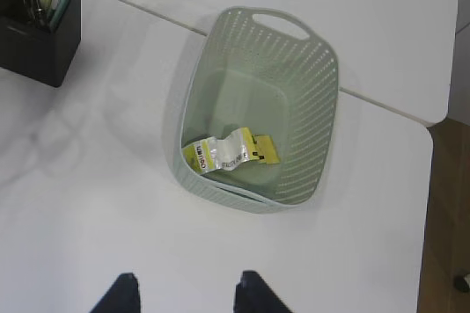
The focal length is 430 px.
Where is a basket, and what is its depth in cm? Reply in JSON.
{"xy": [269, 81], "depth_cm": 55.0}
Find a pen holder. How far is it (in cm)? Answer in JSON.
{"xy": [31, 52], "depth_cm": 43.6}
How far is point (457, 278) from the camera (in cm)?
133.7
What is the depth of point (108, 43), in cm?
52.4
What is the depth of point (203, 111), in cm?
52.4
